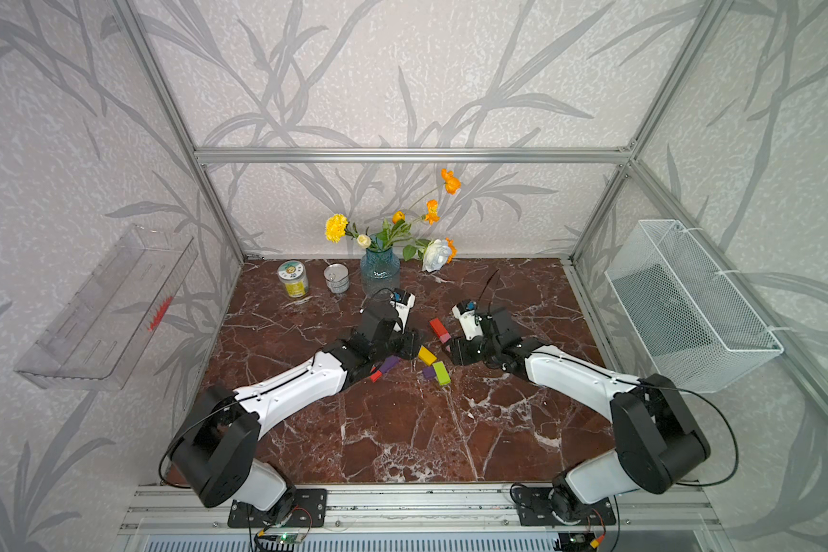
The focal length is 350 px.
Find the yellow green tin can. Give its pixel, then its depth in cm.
(294, 274), 107.0 cm
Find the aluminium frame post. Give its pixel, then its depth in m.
(218, 210), 1.080 m
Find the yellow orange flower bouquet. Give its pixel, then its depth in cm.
(435, 253), 85.1 cm
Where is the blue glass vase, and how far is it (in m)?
(381, 270), 1.037 m
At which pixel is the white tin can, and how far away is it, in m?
(336, 274), 1.107 m
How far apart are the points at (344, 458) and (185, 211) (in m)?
0.775
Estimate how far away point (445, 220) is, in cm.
117.0
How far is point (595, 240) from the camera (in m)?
1.167
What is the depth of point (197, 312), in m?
1.018
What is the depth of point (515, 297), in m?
1.130
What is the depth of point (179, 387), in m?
0.933
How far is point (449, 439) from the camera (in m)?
0.846
